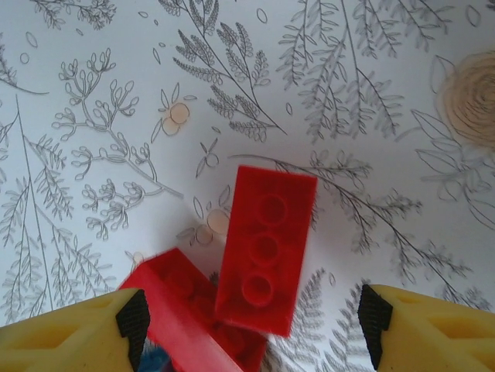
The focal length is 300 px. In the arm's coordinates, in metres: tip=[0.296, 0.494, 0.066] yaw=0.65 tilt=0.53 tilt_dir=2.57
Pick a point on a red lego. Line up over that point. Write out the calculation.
Red lego: pixel (266, 248)
Going straight down, the gripper lands at: (265, 279)
Offset right in the image ≈ 0.000 m
Offset up in the image ≈ 0.012 m
Image right, in the arm's axes = (cos(yaw), sin(yaw)) = (cos(0.65), sin(0.65)) = (0.796, 0.605)
Image up, in the arm's axes = (-sin(yaw), cos(yaw)) = (-0.605, 0.796)
Move = offset right × image right + offset up × image up = 0.000 × (0.796, 0.605) + 0.012 × (-0.605, 0.796) = (-0.007, 0.010) m
Goal = tip + move = (0.296, 0.494) + (-0.007, 0.010) = (0.289, 0.504) m
Distance to move = √((-0.007)² + 0.010²) = 0.012 m
Lined up already (within 0.02 m)? 0.012 < 0.02, so yes
